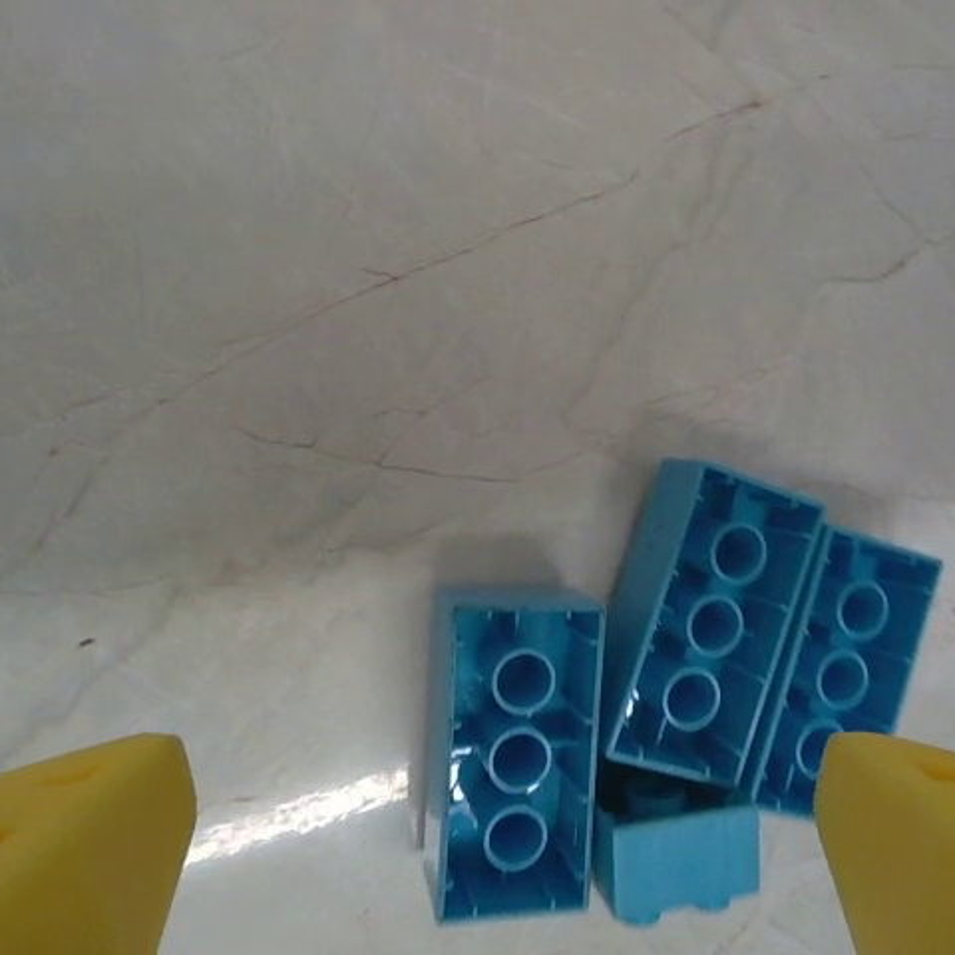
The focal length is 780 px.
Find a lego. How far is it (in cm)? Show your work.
Pixel: (675, 840)
Edges: (595, 843), (759, 843)
Size in pixels = 759 - 595 = 164 px
True size ~ 3.4 cm
Distance = focal length * true size / size in pixels = 780 * 3.4 / 164 = 16.2 cm
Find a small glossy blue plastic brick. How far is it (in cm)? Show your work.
Pixel: (516, 665)
Edges: (430, 751), (593, 759)
Size in pixels = sqrt((593 - 430)**2 + (759 - 751)**2) = 163 px
True size ~ 3.3 cm
Distance = focal length * true size / size in pixels = 780 * 3.3 / 163 = 15.8 cm
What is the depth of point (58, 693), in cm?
15.5
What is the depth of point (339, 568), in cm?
16.6
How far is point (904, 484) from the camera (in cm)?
19.8
